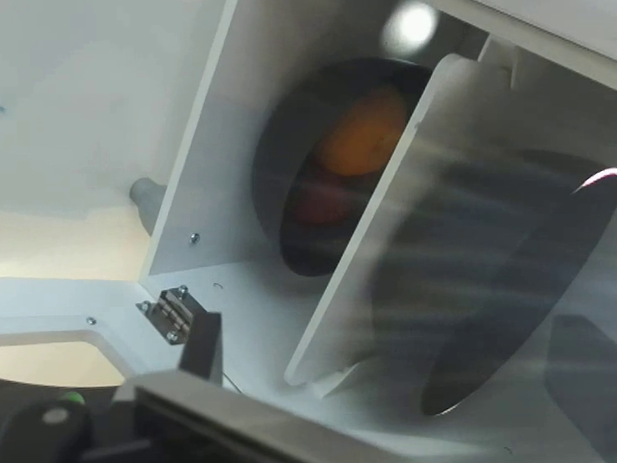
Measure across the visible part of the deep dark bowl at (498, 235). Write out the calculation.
Actual size ≈ 13.7 cm
Opposite edges: (406, 357), (565, 154)
Size in the image = √((565 - 406)² + (357 - 154)²) = 258 px
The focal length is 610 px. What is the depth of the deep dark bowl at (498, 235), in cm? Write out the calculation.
Depth = focal length · actual size / size in the image = 610 · 13.7 / 258 = 32.4 cm
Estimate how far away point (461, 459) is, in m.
0.40
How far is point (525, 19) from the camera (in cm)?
24.1
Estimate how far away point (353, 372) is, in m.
0.41
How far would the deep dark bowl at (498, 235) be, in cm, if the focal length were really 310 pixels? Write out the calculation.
Depth = focal length · actual size / size in the image = 310 · 13.7 / 258 = 16.5 cm
